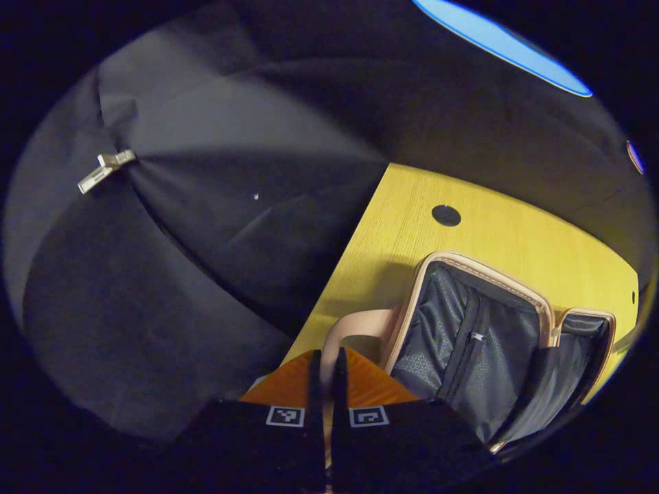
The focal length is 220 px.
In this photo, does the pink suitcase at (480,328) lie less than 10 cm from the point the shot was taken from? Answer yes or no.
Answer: no
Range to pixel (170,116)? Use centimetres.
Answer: It's about 18.8 cm away.
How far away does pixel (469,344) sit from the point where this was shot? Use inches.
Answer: I'd estimate 7.2 in.
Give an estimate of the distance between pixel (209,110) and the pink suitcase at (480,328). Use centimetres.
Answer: Around 47.2 cm, point to point.
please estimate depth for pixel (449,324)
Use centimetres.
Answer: Close to 19.3 cm.
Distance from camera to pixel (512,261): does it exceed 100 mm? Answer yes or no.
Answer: yes
